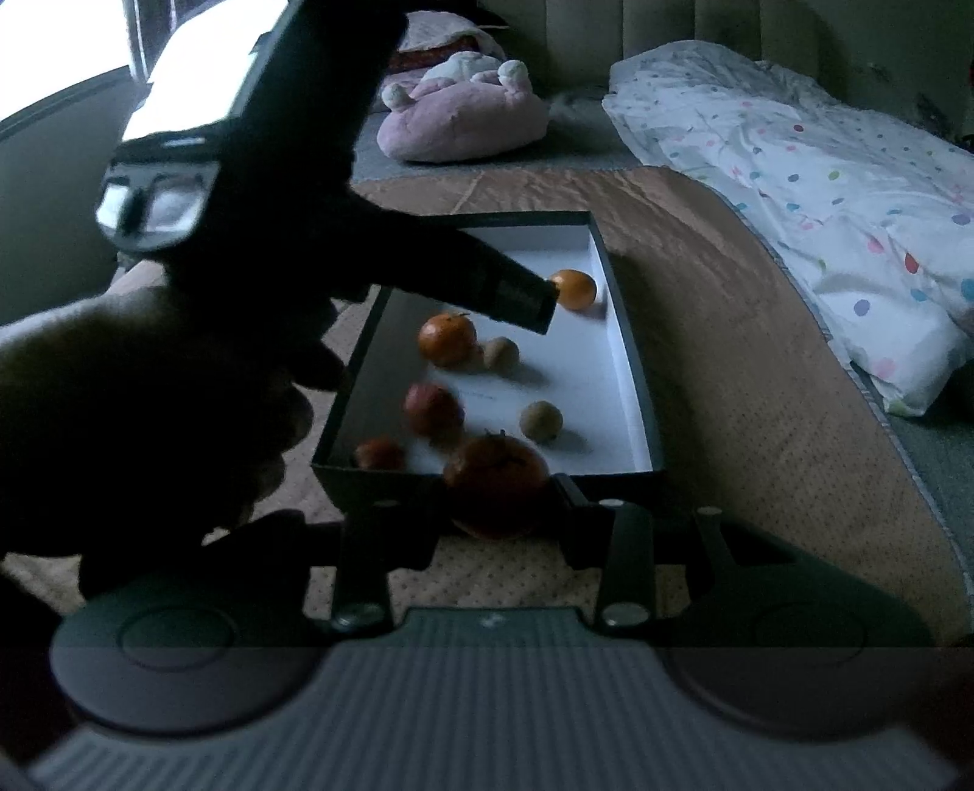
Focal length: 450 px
Operator: If the large reddish-orange fruit seen at (497, 481) were perfectly sharp in this shot, would any blur on the small red fruit seen at (381, 454) come from it being behind the focus or in front of the focus?
[A] behind the focus
[B] in front of the focus
Robot: A
Operator: To protect a centred gripper from the shallow black box seen at (634, 378), on which side should a bumper pad go, left or right?
[A] left
[B] right
Robot: B
Operator: Is the sign of range_to(the oval orange fruit seen at (574, 289)) minus range_to(the large reddish-orange fruit seen at (497, 481)) negative or positive?
[A] negative
[B] positive
Robot: B
